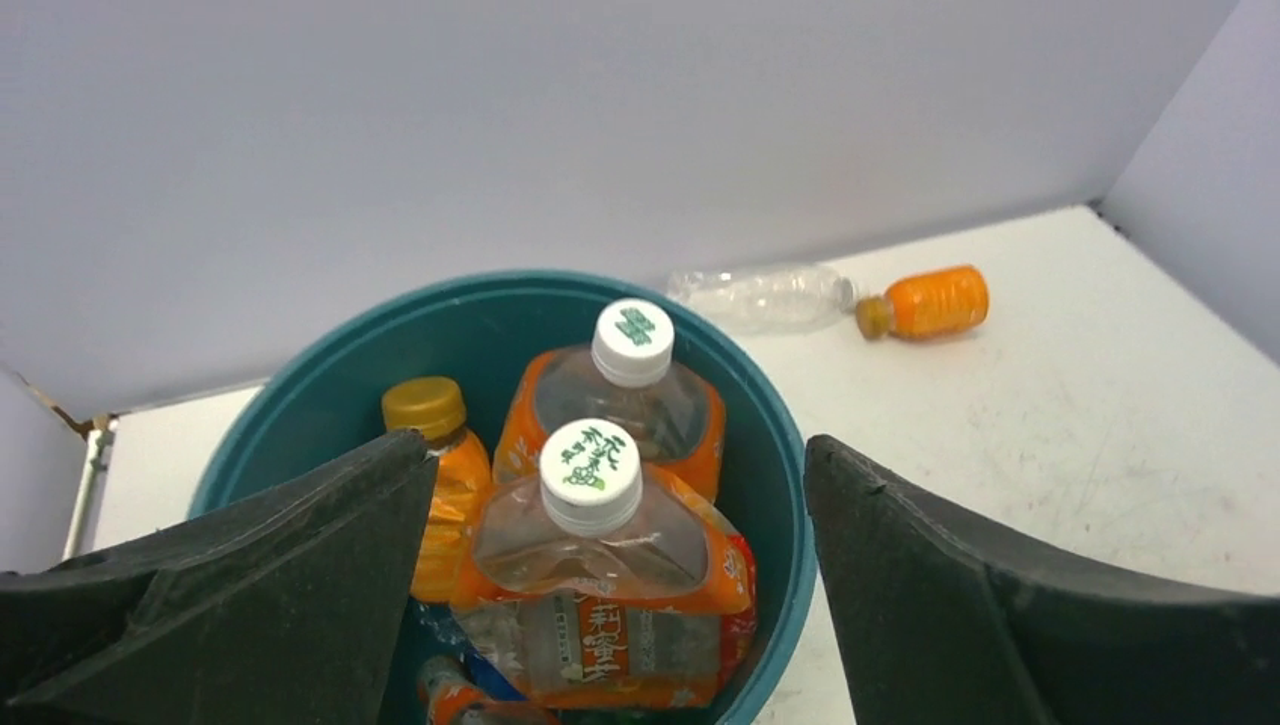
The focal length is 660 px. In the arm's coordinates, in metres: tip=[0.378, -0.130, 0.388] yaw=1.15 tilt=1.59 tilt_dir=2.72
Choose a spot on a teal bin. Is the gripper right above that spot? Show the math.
Teal bin: pixel (464, 331)
Where the gripper would land: (614, 586)
Offset right in the picture ~ -0.084 m
Offset up in the picture ~ 0.152 m
Picture right, in the arm's axes = (cos(yaw), sin(yaw)) = (cos(1.15), sin(1.15)) = (0.408, 0.913)
Picture up, in the arm's axes = (-sin(yaw), cos(yaw)) = (-0.913, 0.408)
Move = offset right * picture right + offset up * picture up = -0.084 * (0.408, 0.913) + 0.152 * (-0.913, 0.408) = (-0.173, -0.015) m
Target = tip + move = (0.378, -0.130) + (-0.173, -0.015) = (0.205, -0.145) m
Length of the move = sqrt((-0.173)**2 + (-0.015)**2) = 0.174 m
Lined up (within 0.02 m)? 0.174 >= 0.02, so no
